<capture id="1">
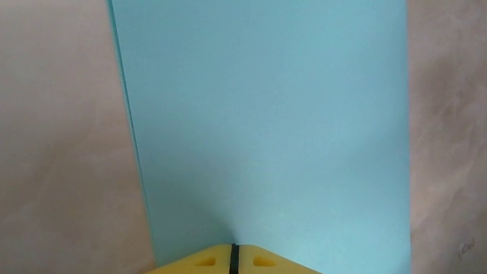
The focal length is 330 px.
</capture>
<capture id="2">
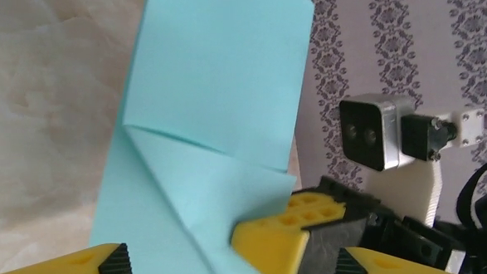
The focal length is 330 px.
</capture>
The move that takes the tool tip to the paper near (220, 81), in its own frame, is 0.7 centimeters to the left, 2.7 centimeters up and 9.3 centimeters forward.
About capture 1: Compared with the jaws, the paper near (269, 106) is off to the right.
